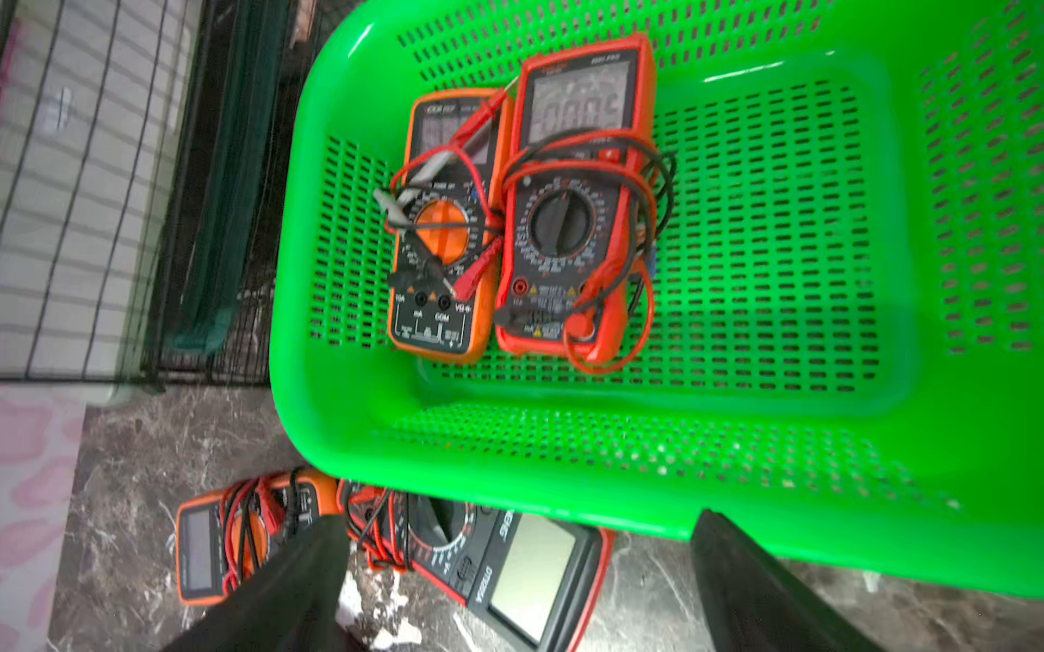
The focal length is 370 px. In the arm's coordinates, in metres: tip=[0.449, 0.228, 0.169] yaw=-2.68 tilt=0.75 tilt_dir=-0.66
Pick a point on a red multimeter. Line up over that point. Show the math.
Red multimeter: at (577, 197)
Going straight down, the gripper lands at: (575, 489)
Offset right in the image ~ -0.002 m
Offset up in the image ~ 0.136 m
Image right, in the arm's axes = (cos(yaw), sin(yaw)) = (cos(-2.68), sin(-2.68)) = (-0.895, -0.445)
Image up, in the arm's axes = (-sin(yaw), cos(yaw)) = (0.445, -0.895)
Move = offset right * image right + offset up * image up = -0.002 * (-0.895, -0.445) + 0.136 * (0.445, -0.895) = (0.062, -0.121) m
New position = tip + move = (0.449, 0.228) + (0.062, -0.121) = (0.511, 0.107) m
Length of the move = sqrt(0.062**2 + (-0.121)**2) = 0.136 m
Already lined up (within 0.02 m)? 0.136 >= 0.02, so no
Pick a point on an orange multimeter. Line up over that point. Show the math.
Orange multimeter: at (441, 226)
Going straight down, the gripper lands at: (575, 489)
Offset right in the image ~ -0.092 m
Offset up in the image ~ 0.137 m
Image right, in the arm's axes = (cos(yaw), sin(yaw)) = (cos(-2.68), sin(-2.68)) = (-0.895, -0.445)
Image up, in the arm's axes = (-sin(yaw), cos(yaw)) = (0.445, -0.895)
Move = offset right * image right + offset up * image up = -0.092 * (-0.895, -0.445) + 0.137 * (0.445, -0.895) = (0.143, -0.082) m
New position = tip + move = (0.449, 0.228) + (0.143, -0.082) = (0.592, 0.146) m
Length of the move = sqrt(0.143**2 + (-0.082)**2) = 0.165 m
Already lined up (within 0.02 m)? 0.165 >= 0.02, so no
